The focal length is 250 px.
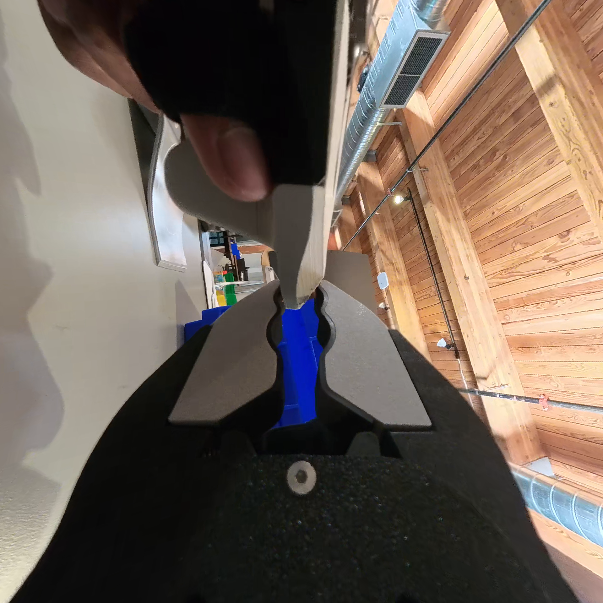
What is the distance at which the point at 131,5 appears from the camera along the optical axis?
7.3 centimetres

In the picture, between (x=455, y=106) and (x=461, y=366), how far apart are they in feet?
9.88

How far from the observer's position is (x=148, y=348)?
0.21 m

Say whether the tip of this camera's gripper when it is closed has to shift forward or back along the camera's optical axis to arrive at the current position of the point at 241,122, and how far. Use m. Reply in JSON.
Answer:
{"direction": "back", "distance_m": 0.080}

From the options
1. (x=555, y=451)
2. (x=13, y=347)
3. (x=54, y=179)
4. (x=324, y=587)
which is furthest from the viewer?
(x=555, y=451)

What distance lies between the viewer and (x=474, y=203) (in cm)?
272.3

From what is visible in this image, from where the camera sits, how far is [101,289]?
155 millimetres

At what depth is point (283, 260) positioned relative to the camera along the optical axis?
90 millimetres

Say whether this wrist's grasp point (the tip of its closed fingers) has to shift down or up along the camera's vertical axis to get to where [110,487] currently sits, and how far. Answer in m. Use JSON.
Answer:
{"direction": "down", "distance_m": 0.046}

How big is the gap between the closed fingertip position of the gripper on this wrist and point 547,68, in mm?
2711

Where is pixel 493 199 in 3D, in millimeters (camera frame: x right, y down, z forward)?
(1910, -1015, 2513)

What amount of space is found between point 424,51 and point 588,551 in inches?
156.92

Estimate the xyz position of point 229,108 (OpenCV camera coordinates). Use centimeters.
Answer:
(-1.8, -4.7, 6.2)

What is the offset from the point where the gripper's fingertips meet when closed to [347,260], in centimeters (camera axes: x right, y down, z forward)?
(16.0, -13.3, 72.4)

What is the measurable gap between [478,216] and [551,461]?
245.4 cm

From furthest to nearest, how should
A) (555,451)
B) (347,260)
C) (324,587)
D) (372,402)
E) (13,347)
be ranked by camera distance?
1. (555,451)
2. (347,260)
3. (13,347)
4. (372,402)
5. (324,587)

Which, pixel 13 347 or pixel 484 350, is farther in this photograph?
pixel 484 350

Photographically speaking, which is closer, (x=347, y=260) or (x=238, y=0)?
(x=238, y=0)

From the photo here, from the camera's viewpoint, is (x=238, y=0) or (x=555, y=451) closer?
(x=238, y=0)

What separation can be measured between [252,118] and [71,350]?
0.437ft

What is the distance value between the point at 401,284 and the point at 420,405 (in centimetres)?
418.5

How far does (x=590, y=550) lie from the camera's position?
1675mm

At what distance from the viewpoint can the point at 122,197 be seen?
203 millimetres

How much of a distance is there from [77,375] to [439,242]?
3222mm

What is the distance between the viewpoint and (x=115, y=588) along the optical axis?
0.04 meters

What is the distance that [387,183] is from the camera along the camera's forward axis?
4.17m

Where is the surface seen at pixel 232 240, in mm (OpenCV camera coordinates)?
(-1201, -1070, 4409)
